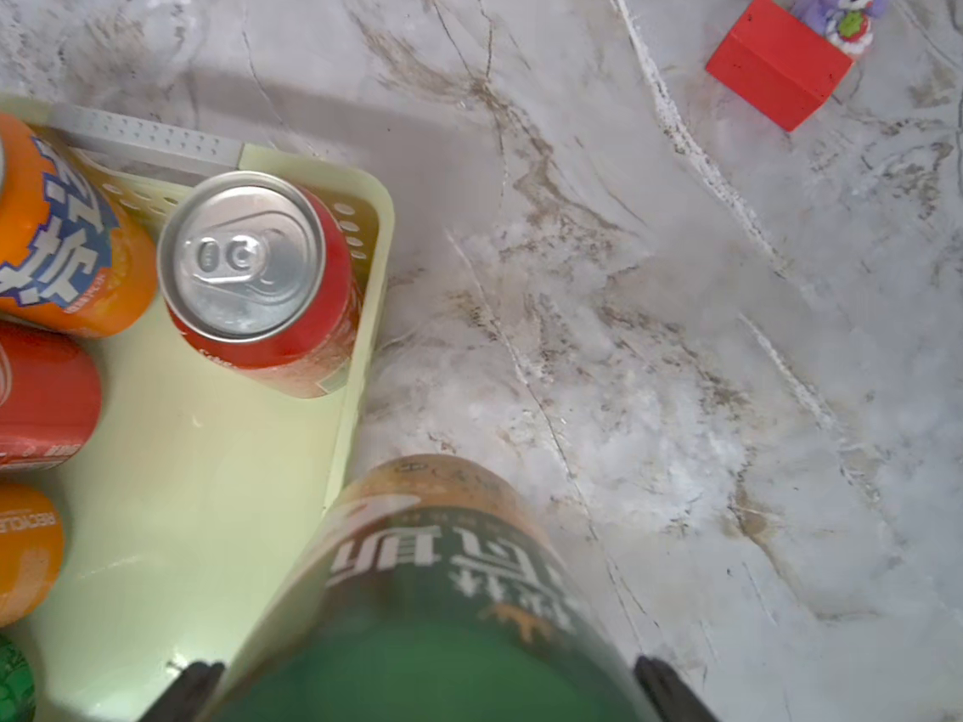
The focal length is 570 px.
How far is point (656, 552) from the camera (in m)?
0.286
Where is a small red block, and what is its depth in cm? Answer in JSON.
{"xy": [784, 69], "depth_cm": 28.7}
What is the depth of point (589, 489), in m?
0.290
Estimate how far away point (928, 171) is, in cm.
31.0
